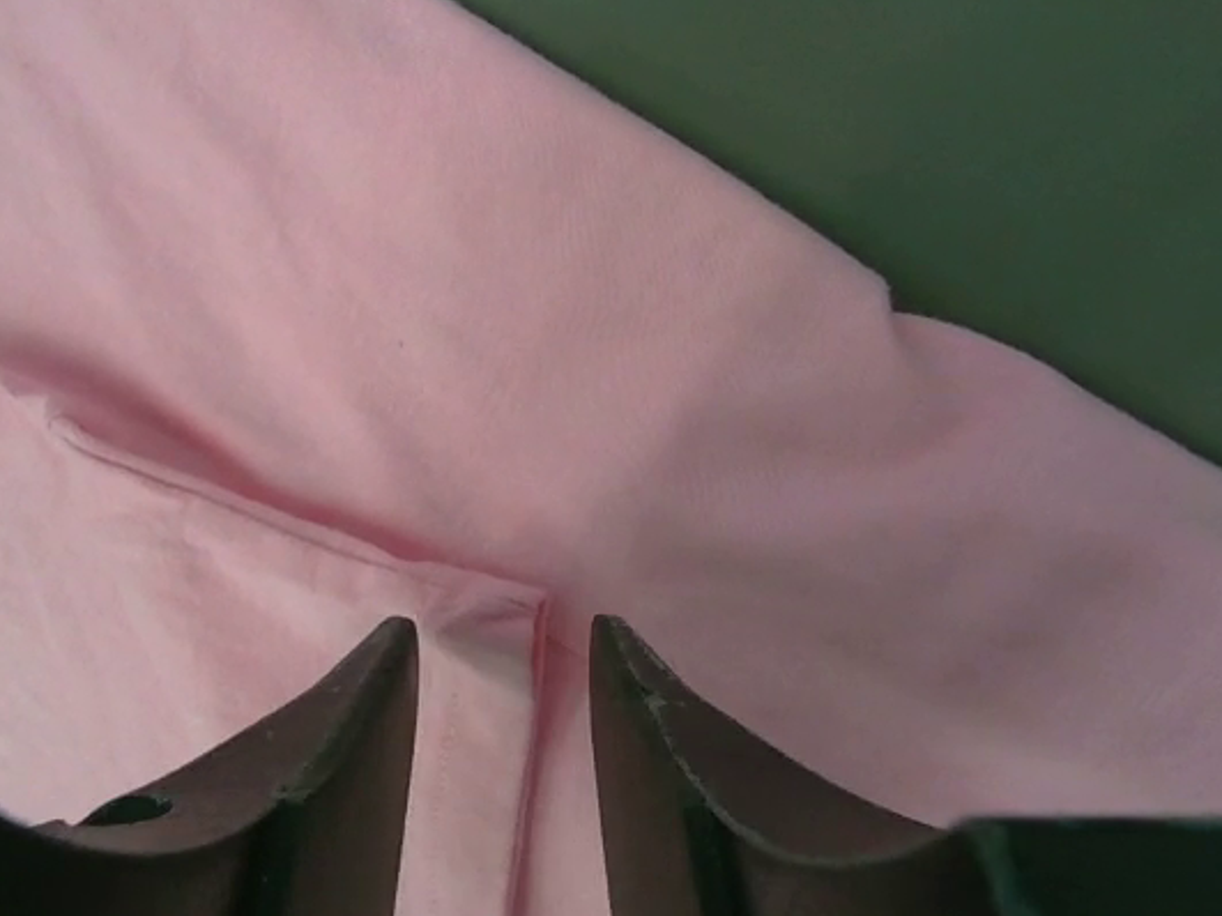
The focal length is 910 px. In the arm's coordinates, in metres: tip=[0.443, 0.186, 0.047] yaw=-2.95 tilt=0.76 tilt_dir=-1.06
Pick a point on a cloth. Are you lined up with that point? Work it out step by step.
Cloth: pixel (245, 314)
Spot straight below the gripper: (539, 598)
Offset right in the image ≈ -0.060 m
Offset up in the image ≈ 0.052 m
Image right, in the arm's axes = (cos(yaw), sin(yaw)) = (cos(-2.95), sin(-2.95)) = (-0.982, -0.190)
Image up, in the arm's axes = (-sin(yaw), cos(yaw)) = (0.190, -0.982)
Move = offset right * image right + offset up * image up = -0.060 * (-0.982, -0.190) + 0.052 * (0.190, -0.982) = (0.069, -0.040) m
New position = tip + move = (0.443, 0.186) + (0.069, -0.040) = (0.512, 0.146) m
Length of the move = sqrt(0.069^2 + (-0.040)^2) = 0.080 m
Lined up (within 0.02 m)? 0.080 >= 0.02, so no
